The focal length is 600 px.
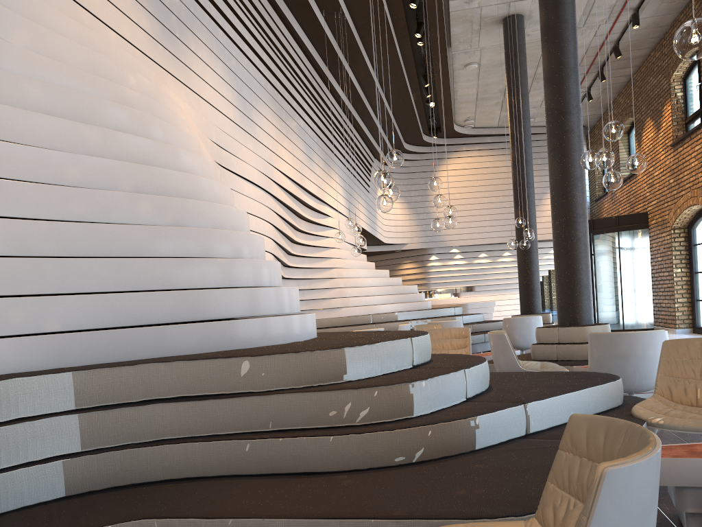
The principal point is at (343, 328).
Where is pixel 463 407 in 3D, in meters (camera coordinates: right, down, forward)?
(0.61, 0.40, 3.07)

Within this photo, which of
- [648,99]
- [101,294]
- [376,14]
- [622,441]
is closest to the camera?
[622,441]

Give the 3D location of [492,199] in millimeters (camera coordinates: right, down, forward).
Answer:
(4609, -4017, 18747)

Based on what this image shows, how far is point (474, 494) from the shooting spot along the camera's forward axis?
2244 millimetres

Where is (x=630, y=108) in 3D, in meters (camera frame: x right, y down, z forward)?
(7.11, -5.46, 15.00)

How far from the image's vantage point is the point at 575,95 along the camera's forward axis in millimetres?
6450

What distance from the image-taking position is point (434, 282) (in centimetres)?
1946

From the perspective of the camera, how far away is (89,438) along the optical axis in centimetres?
263

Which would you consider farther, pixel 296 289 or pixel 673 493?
pixel 296 289

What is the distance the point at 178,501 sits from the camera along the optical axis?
7.95ft

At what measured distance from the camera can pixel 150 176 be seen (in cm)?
341

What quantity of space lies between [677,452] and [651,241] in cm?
1297

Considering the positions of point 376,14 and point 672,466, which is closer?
point 672,466

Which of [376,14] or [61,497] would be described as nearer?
[61,497]

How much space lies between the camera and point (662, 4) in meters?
11.0

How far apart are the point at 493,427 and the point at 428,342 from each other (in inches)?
31.8

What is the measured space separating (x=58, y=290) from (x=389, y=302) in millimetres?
9415

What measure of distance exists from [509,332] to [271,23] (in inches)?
212

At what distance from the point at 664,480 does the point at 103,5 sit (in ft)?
14.0

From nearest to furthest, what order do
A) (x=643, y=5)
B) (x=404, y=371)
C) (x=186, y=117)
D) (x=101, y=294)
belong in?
(x=101, y=294) → (x=404, y=371) → (x=186, y=117) → (x=643, y=5)

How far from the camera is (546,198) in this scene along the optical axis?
1879 cm

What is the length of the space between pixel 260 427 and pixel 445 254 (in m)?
17.0

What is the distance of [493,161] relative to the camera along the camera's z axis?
735 inches
